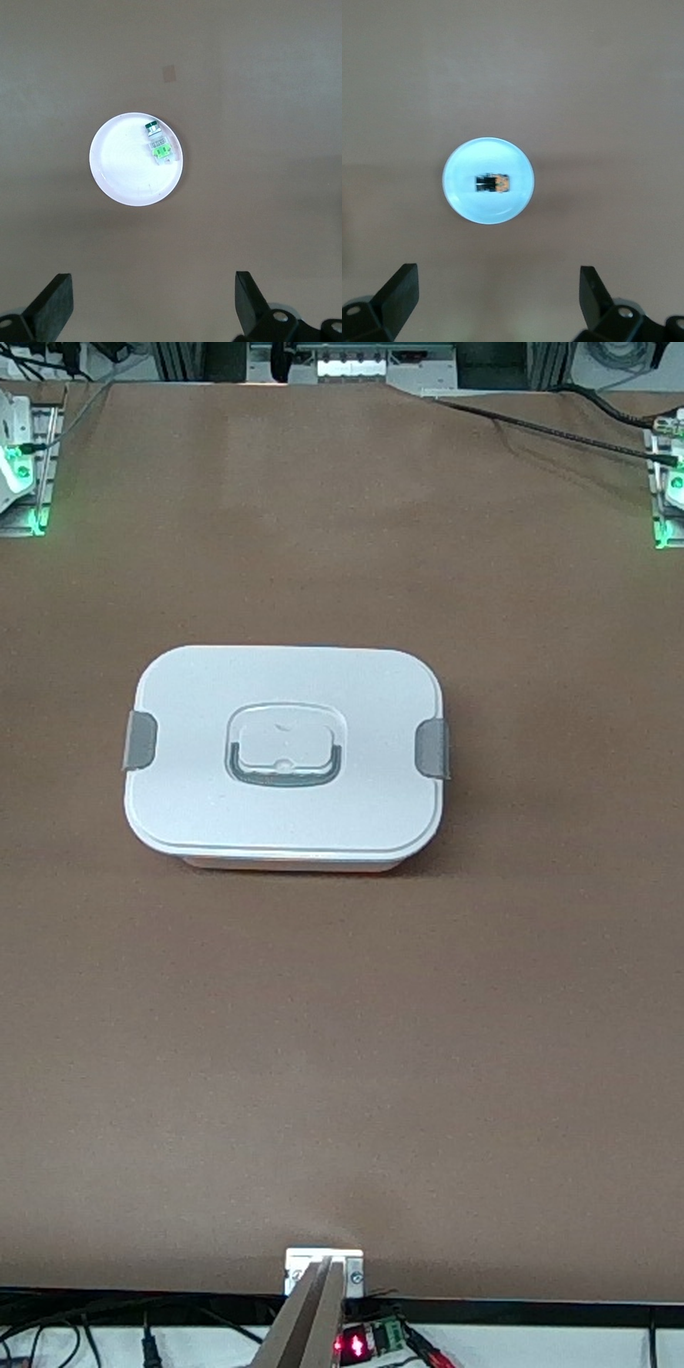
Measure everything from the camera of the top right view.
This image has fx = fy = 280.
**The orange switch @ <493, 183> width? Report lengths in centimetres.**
3.7

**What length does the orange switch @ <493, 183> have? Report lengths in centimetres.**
7.1

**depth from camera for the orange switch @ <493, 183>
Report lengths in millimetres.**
566

